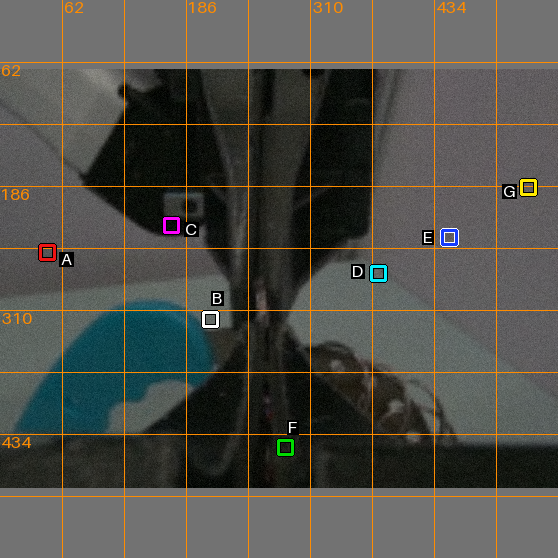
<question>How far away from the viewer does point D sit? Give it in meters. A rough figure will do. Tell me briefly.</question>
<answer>Approximately 1.03 m.</answer>
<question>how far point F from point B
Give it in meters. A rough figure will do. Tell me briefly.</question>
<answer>That's roughly 0.73 m.</answer>
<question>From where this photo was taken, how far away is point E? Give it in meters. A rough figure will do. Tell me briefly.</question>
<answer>About 0.92 m from the camera.</answer>
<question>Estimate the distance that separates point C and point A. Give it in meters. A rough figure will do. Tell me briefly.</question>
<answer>My estimate is 0.58 m.</answer>
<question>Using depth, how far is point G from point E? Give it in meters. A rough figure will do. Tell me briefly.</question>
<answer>roughly 0.16 m</answer>
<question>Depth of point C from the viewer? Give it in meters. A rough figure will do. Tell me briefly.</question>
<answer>Looks like 0.31 m.</answer>
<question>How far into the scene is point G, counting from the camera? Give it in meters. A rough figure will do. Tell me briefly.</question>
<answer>It's about 0.79 m away.</answer>
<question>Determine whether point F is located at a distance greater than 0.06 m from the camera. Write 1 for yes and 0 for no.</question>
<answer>1</answer>
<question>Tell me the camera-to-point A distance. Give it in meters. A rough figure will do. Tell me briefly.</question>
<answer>Close to 0.82 m.</answer>
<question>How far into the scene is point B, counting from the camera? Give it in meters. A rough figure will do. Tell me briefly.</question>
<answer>About 0.80 m from the camera.</answer>
